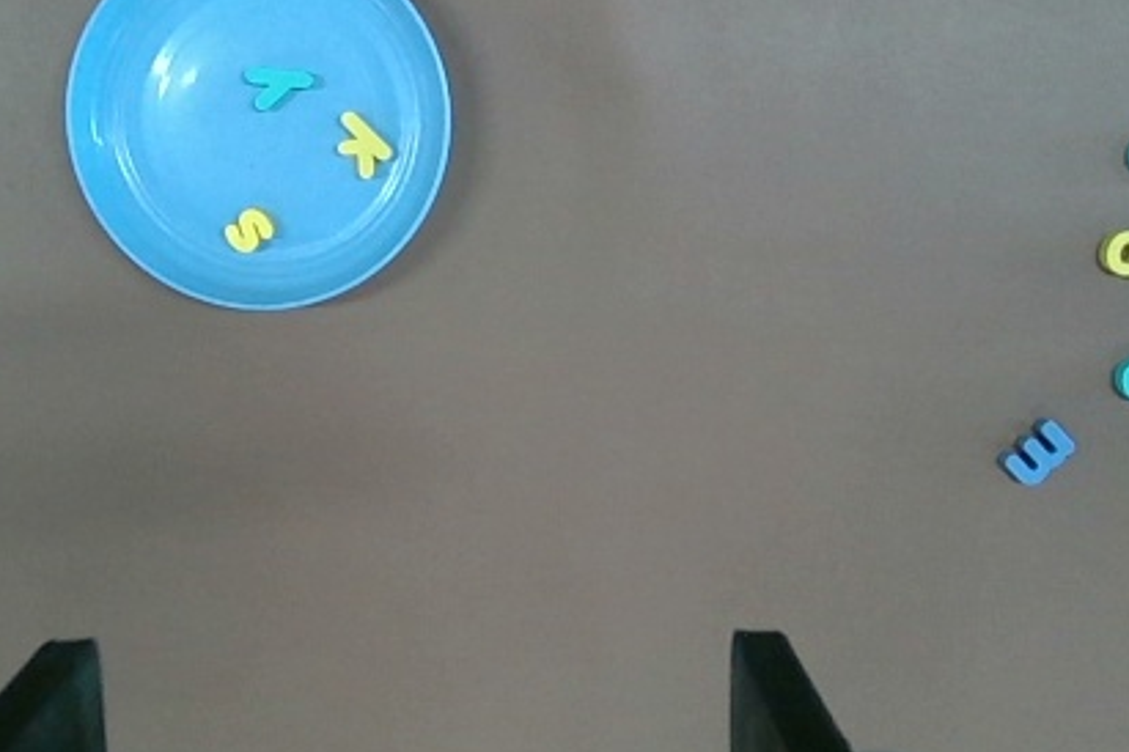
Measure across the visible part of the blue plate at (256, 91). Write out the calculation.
Actual size ~ 19.7 cm
Edges: (67, 116), (449, 116)
Apparent size = 449 - 67 = 382 px
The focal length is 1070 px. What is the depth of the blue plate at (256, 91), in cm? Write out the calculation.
Distance from the camera = focal length * actual size / apparent size = 1070 * 19.7 / 382 = 55.2 cm
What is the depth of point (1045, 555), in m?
0.610
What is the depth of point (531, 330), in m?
0.589
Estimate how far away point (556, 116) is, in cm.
57.4
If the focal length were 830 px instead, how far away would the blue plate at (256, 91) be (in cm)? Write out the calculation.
Distance from the camera = focal length * actual size / apparent size = 830 * 19.7 / 382 = 42.8 cm
